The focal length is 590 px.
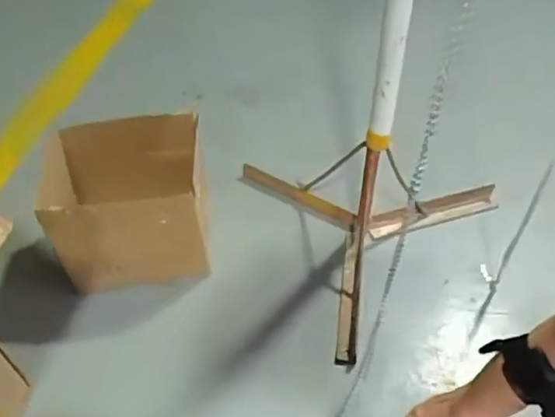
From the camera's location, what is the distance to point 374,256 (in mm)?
1267

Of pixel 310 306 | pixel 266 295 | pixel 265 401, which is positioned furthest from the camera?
pixel 266 295

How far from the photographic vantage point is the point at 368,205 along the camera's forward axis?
1.176 meters

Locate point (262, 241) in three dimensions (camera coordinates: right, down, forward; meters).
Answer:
(-0.034, 0.074, 1.334)

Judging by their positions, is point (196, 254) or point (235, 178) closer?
point (196, 254)

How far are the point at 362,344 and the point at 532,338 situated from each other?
0.691 meters

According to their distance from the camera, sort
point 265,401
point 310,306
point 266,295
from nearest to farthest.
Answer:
point 265,401, point 310,306, point 266,295

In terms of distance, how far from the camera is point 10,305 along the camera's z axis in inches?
51.57

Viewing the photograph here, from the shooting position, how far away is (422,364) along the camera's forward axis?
1.086 metres

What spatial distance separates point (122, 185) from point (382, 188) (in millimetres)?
567

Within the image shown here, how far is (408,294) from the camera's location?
3.843 feet

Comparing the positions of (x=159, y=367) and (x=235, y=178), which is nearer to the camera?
(x=159, y=367)

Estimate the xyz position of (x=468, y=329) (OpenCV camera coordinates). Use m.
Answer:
(0.368, 0.233, 1.144)

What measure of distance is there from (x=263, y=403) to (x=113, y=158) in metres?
0.595

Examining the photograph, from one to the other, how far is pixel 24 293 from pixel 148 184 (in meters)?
0.363

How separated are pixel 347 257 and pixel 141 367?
47.5 centimetres

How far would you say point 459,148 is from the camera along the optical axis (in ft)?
4.087

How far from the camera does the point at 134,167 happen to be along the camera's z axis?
1286 millimetres

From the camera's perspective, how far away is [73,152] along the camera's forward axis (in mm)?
1231

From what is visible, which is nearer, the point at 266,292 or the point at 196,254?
the point at 196,254

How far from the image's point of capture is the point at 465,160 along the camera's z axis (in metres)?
1.293

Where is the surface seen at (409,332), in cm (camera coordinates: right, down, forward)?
(24.9, 23.4, 112.2)

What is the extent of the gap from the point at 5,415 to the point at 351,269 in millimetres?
695
